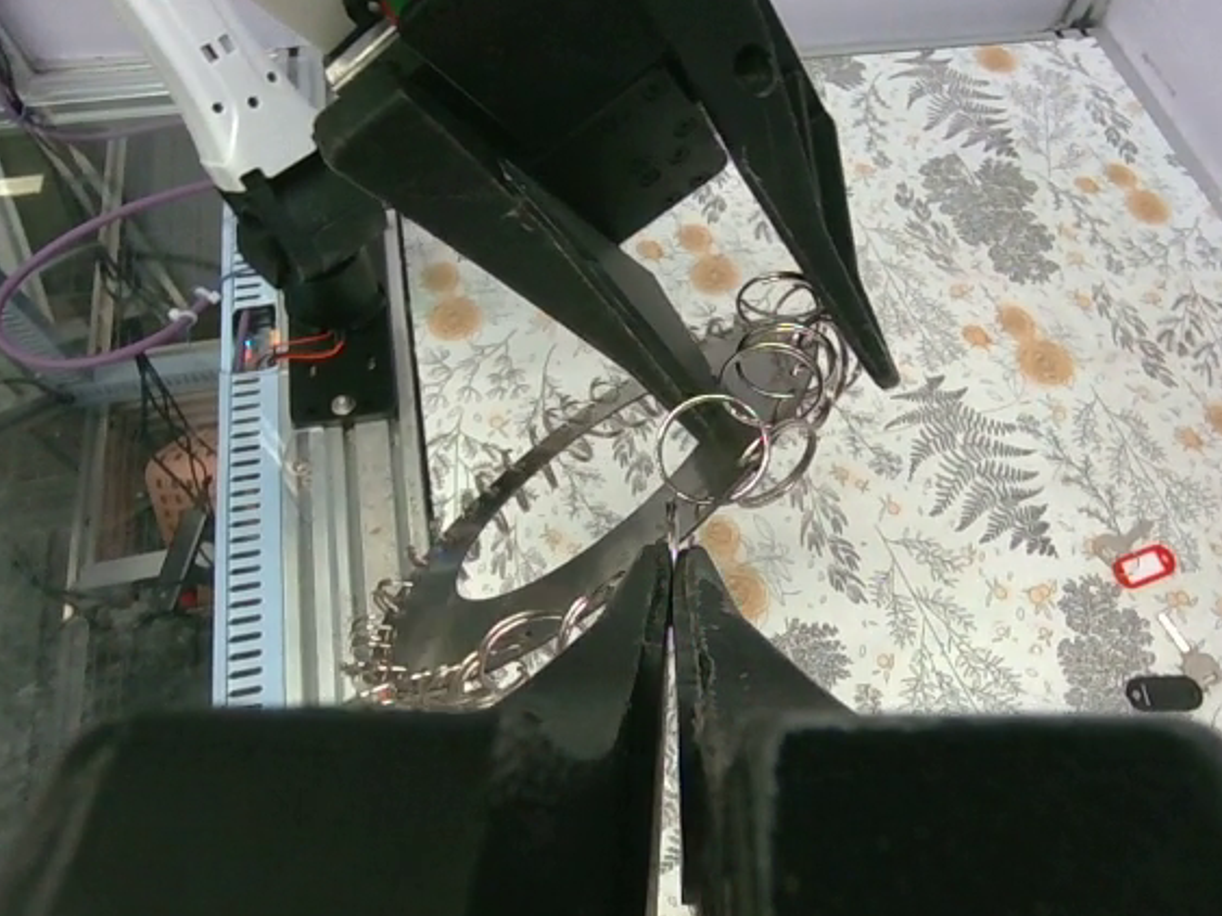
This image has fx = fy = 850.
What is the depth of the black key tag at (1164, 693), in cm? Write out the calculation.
Real size ≈ 4.8 cm
Endpoints: (1127, 693), (1201, 693)
Apparent size = 1201 − 1127 = 74 px
Distance = focal length × real size ÷ apparent size = 850 × 4.8 ÷ 74 = 55.1 cm
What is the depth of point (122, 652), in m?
0.498
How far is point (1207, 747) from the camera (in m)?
0.033
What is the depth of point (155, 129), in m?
0.720
